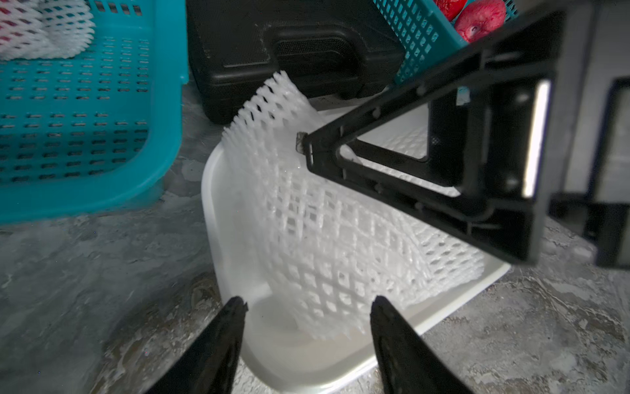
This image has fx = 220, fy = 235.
Prompt: Between the spot at (185,365) and the spot at (302,184), how much farther out is the latter? Reply in plain English.
Response: By about 0.065 m.

Prompt: Range to the spot at (199,320)? Reply in plain English.
Response: Estimated at 0.165 m.

Prompt: Tell me which of the spot at (532,282) and the spot at (86,322) is more distant from the lens. Reply in plain English.
Response: My answer is the spot at (532,282).

Prompt: What's the depth of the spot at (62,317) in this frame? Reply in plain English.
Response: Roughly 0.146 m from the viewpoint.

